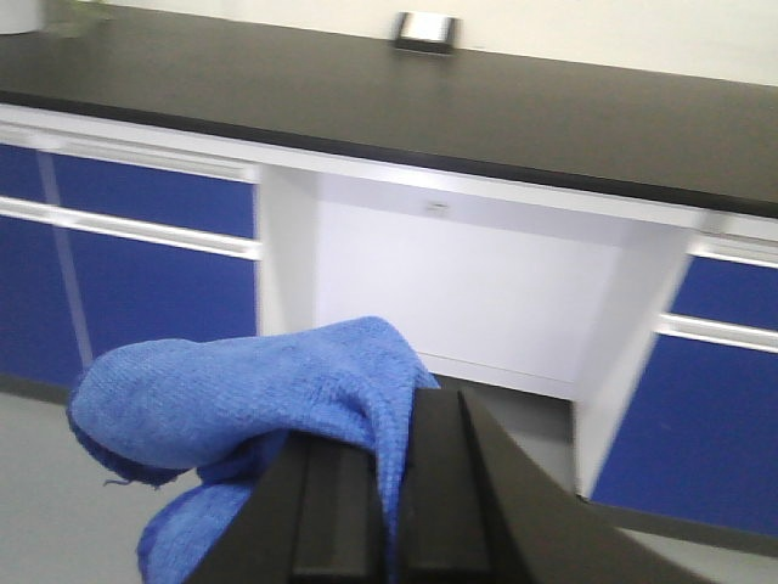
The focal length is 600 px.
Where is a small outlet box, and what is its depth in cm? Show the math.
Location: (426, 29)
Endpoints: (395, 30), (456, 35)
Size in the image = sqrt((456 - 395)**2 + (35 - 30)**2) = 61 px
True size ~ 14.7 cm
Depth = focal length * true size / size in the image = 600 * 14.7 / 61 = 144.6 cm
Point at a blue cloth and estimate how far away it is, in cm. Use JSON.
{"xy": [244, 394], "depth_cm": 11.1}
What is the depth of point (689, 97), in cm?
125.1
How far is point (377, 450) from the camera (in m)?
0.093
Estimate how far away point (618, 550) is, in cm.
6.6
